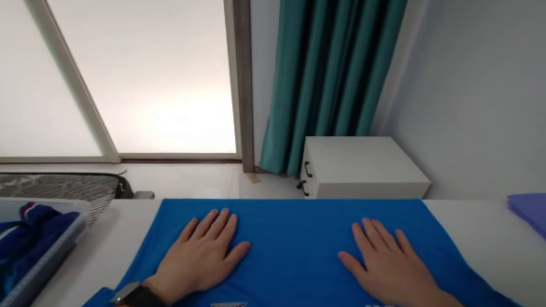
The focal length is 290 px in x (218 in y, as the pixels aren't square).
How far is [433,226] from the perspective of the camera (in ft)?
1.682

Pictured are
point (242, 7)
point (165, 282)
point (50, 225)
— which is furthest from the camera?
point (242, 7)

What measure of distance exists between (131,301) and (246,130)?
1.302 meters

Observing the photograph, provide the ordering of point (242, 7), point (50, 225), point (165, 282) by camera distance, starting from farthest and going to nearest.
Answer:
point (242, 7), point (50, 225), point (165, 282)

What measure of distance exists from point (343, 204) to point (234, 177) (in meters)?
1.344

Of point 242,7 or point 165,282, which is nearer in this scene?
point 165,282

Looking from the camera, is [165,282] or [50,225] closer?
[165,282]

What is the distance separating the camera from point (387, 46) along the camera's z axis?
1067 mm

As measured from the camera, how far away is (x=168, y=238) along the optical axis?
1.592 ft

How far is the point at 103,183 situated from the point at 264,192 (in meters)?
0.934

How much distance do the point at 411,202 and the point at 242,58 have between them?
1020 millimetres

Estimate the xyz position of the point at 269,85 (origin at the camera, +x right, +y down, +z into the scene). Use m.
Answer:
(-0.016, -0.402, 1.268)

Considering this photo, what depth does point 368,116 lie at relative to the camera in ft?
4.438

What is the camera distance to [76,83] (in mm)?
1443

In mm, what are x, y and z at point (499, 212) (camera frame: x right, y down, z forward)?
(469, 161, 610)

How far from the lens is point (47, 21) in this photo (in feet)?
3.911

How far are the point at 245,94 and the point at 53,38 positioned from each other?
0.877m

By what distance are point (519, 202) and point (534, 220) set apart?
52mm

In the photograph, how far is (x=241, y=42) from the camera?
1177 millimetres

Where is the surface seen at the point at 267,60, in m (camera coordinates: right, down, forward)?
(-0.021, -0.514, 1.185)

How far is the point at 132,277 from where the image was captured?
42.2 cm

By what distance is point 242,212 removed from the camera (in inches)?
21.33
